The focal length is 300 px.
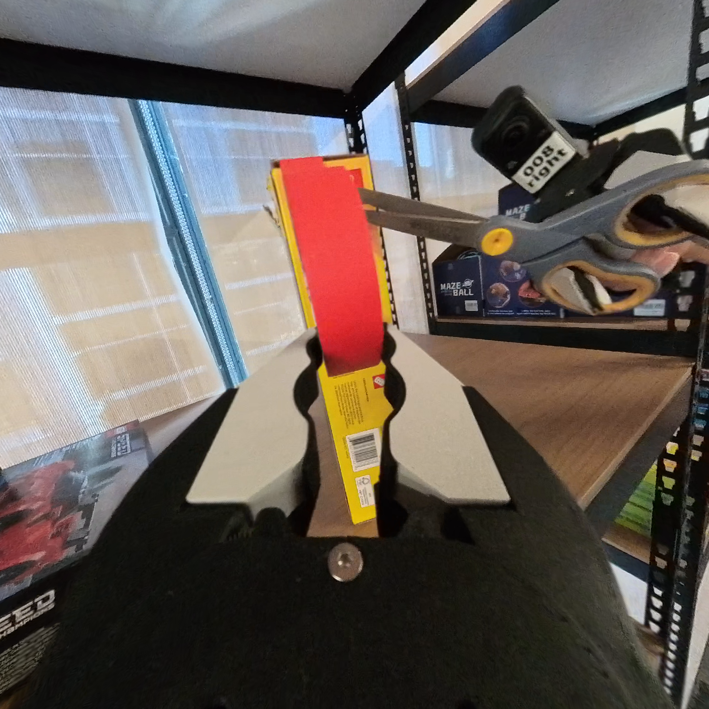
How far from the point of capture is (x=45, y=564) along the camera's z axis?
19.1 centimetres

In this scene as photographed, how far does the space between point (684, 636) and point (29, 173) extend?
149.4cm

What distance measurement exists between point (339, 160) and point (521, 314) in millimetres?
687

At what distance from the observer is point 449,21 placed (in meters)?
0.49

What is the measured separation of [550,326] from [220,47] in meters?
0.81

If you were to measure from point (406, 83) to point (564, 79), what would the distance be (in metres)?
0.52

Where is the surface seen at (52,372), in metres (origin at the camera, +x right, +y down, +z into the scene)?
(-0.509, 0.031, 0.502)

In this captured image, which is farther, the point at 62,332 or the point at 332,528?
the point at 62,332

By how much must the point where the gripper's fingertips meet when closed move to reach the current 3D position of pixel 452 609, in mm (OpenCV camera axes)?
(15, 53, -108)

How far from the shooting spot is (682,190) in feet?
0.47

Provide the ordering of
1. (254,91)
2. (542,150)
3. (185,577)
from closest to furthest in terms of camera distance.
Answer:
(185,577) < (542,150) < (254,91)

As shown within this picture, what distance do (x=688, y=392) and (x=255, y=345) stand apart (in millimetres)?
713

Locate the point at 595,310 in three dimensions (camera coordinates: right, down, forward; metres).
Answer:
(0.141, -0.026, 0.174)

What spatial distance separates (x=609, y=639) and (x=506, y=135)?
0.29 m

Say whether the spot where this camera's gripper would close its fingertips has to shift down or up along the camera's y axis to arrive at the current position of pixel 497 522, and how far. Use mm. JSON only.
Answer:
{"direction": "down", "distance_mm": 48}

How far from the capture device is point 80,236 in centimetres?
50.0

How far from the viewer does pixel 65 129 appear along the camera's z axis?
47.4cm

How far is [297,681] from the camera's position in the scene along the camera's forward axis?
39mm

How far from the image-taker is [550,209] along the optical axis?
9.37 inches

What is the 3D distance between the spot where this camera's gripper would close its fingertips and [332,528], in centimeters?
18.4

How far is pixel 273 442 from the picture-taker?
0.250 ft

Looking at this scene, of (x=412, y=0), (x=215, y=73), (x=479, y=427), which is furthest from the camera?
(x=215, y=73)

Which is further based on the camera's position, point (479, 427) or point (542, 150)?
point (542, 150)

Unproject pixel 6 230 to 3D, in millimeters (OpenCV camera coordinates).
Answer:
(-532, -190, 454)

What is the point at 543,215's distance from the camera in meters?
0.24

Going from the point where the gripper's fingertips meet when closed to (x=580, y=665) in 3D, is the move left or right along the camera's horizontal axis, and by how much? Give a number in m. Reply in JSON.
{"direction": "right", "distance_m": 0.031}

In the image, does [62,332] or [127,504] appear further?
[62,332]
